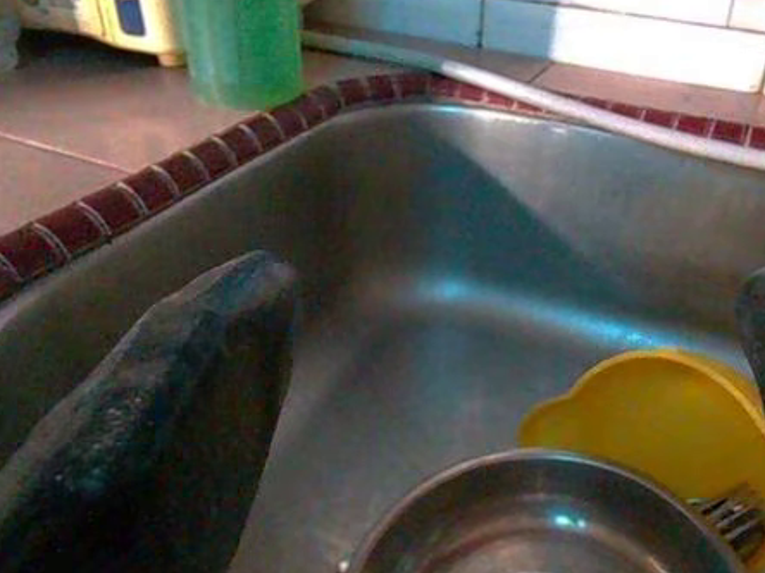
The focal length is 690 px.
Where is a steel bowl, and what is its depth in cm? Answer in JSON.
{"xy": [545, 560], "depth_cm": 32.1}
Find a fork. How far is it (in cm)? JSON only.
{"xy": [734, 515], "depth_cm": 31.1}
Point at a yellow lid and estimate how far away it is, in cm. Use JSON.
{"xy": [665, 422], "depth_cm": 32.9}
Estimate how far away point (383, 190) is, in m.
0.44
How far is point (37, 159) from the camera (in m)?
0.31
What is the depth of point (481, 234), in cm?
44.7
